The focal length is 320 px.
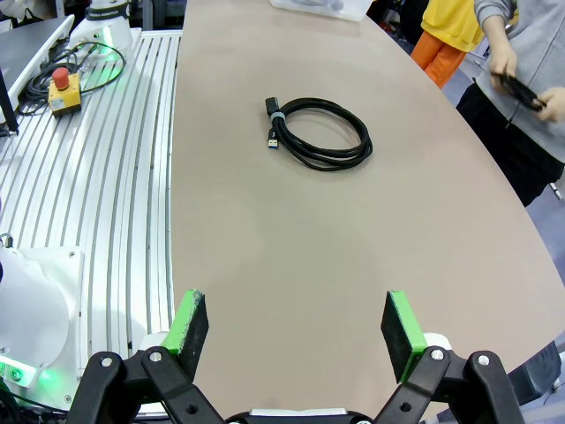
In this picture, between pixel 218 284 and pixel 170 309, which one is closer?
pixel 218 284

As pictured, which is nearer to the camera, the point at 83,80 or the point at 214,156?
the point at 214,156

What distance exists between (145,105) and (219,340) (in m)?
0.584

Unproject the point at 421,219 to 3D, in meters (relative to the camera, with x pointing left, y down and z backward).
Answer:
(-0.183, -0.001, -0.402)

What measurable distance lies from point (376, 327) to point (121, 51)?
3.057 ft

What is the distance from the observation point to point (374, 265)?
345mm

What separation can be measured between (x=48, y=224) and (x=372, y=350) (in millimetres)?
517

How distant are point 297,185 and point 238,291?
0.155 m

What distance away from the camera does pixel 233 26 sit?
2.101ft

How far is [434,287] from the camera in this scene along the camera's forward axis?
34.4 cm

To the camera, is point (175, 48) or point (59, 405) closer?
point (59, 405)

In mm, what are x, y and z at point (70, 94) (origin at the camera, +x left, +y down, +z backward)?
(469, -275, -550)

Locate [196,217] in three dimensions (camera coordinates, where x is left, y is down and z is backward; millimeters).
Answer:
(94, -2, -333)

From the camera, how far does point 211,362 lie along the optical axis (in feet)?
0.828

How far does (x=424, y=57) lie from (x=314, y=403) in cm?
204.8

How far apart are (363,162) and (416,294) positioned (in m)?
0.202

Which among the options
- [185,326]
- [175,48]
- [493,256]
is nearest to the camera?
[185,326]

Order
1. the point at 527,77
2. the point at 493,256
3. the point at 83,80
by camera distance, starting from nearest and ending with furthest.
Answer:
the point at 493,256 → the point at 527,77 → the point at 83,80

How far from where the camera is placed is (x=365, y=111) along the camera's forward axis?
52.5cm

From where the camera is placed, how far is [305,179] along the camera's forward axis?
0.398 m

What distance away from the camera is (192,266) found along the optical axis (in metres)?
0.301

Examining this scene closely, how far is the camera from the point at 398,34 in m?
3.170

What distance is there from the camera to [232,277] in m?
0.303
